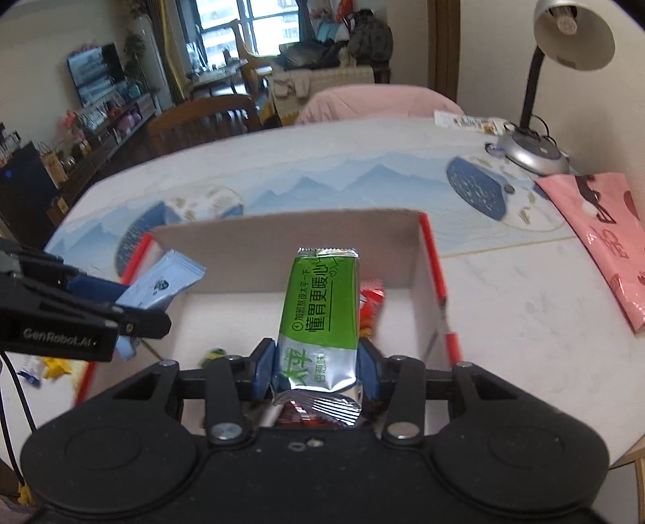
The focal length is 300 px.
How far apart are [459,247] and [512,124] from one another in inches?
18.01

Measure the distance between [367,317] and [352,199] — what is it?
232 millimetres

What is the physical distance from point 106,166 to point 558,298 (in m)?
3.646

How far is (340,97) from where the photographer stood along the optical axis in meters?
0.768

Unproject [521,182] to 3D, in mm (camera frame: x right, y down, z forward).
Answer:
(377, -170, 443)

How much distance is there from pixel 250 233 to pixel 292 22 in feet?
16.255

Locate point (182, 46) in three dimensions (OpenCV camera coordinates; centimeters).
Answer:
(-211.4, -358.7, 332.8)

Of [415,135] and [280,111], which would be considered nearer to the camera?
[415,135]

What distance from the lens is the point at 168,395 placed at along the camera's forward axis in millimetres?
70

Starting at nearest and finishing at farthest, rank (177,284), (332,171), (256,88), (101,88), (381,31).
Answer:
(177,284) < (332,171) < (381,31) < (101,88) < (256,88)

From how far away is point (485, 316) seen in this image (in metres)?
0.293

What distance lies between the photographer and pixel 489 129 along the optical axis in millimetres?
572

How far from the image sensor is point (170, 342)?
0.307 meters

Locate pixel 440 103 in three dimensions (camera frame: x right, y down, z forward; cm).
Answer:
(33.1, -45.9, 66.0)

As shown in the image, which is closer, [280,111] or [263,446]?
[263,446]

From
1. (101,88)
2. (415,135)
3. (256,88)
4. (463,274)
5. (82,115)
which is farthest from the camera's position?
(256,88)

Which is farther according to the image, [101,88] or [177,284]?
[101,88]

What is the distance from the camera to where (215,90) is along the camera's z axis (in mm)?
3050

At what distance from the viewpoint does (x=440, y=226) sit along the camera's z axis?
0.389 m

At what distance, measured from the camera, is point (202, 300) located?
0.351 metres

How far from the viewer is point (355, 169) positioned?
19.81 inches

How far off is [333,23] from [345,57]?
1596mm

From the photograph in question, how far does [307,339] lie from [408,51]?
225.5 cm
